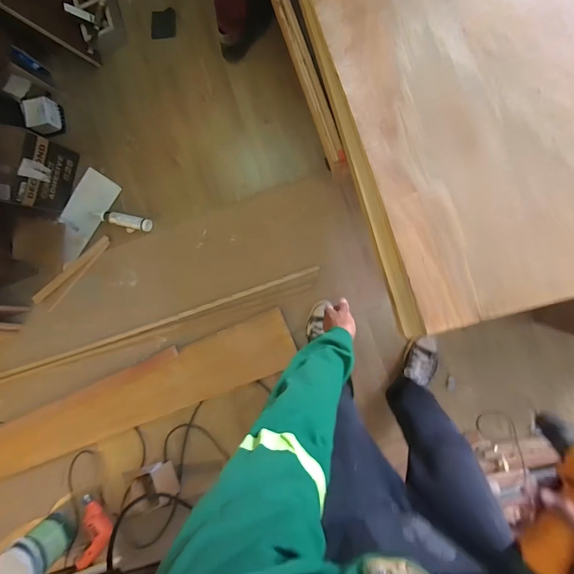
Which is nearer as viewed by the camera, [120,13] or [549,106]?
[549,106]

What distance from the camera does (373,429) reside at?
123.0cm

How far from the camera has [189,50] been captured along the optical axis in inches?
46.92

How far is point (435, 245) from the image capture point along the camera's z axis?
710 millimetres

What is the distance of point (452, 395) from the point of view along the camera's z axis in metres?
1.196

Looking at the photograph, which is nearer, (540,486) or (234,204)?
(540,486)

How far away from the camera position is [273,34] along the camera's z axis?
1.118 metres

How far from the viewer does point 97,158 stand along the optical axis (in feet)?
4.307

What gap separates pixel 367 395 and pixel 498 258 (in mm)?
712

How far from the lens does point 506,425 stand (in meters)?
1.170

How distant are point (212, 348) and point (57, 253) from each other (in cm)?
91.9

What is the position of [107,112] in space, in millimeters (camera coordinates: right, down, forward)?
(-743, -724, 1282)

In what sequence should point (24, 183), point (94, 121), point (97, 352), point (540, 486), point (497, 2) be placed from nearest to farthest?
1. point (540, 486)
2. point (497, 2)
3. point (24, 183)
4. point (94, 121)
5. point (97, 352)

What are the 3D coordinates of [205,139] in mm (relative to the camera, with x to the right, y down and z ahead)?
(-323, -582, 1242)

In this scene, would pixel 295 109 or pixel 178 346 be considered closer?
pixel 295 109

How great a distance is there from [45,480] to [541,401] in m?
2.251

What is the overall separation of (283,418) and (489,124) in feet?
2.269

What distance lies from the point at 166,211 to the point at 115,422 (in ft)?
3.015

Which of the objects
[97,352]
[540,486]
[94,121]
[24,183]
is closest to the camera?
[540,486]

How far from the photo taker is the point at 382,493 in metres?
0.623

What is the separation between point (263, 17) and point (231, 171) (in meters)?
0.548

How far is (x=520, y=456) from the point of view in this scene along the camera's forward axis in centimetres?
116.1

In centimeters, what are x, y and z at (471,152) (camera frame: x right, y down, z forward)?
(37.9, -28.2, 68.3)
